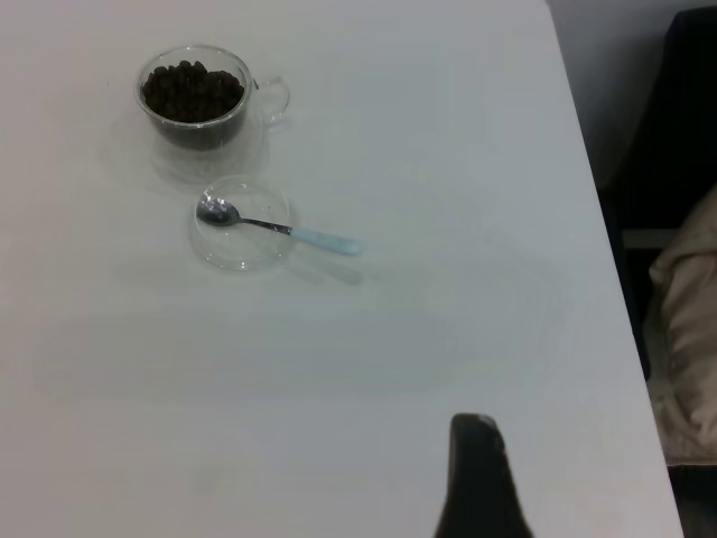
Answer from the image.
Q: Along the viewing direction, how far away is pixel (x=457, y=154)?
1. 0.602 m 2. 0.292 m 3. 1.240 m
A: 1
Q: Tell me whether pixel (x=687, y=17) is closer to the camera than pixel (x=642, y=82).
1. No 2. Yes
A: 2
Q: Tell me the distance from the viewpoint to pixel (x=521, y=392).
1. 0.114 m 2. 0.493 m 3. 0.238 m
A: 2
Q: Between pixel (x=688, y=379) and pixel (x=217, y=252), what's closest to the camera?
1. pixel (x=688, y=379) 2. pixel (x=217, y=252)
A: 2
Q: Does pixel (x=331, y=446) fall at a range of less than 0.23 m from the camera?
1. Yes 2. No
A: 2
